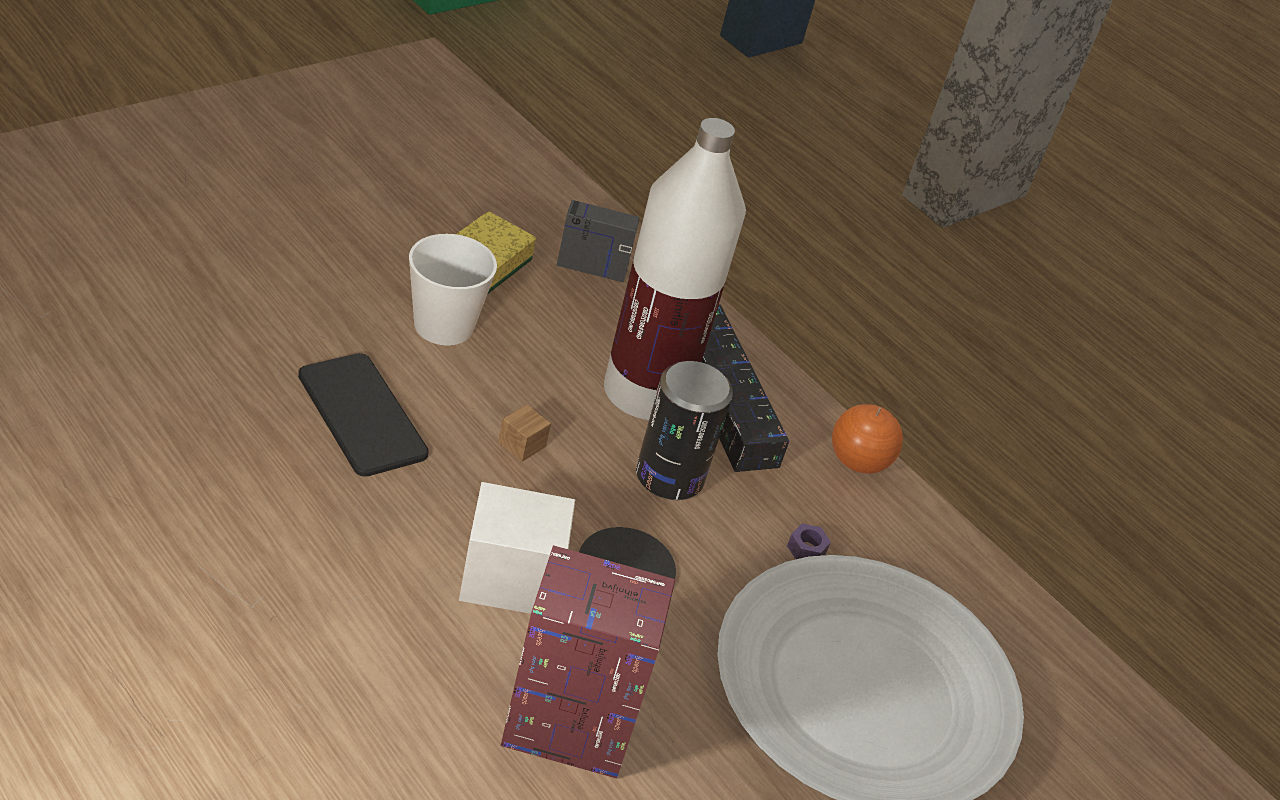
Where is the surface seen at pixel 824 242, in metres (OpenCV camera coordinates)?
(0.401, -0.342, 3.361)

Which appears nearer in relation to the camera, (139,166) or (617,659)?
(617,659)

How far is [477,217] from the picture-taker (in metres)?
1.690

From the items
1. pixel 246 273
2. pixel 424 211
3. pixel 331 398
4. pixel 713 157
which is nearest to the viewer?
pixel 713 157

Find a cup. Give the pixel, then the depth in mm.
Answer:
(451, 268), 1543 mm

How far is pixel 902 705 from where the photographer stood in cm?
130.5

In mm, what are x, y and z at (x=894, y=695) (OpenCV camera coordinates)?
(216, 251, 1311)

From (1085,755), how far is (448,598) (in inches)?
21.84

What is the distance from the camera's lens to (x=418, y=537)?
134.1 cm

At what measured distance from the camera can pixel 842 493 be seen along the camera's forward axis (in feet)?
4.871

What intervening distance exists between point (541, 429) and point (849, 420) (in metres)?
0.297

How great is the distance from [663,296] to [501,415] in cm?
19.9

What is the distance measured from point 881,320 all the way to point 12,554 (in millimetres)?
2214

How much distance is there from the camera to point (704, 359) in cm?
152.9

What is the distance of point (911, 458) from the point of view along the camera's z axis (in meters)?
2.903

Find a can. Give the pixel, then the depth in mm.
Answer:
[683,430], 1368 mm

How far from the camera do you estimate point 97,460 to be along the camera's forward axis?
1334mm

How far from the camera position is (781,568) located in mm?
1368

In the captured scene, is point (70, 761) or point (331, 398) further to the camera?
point (331, 398)
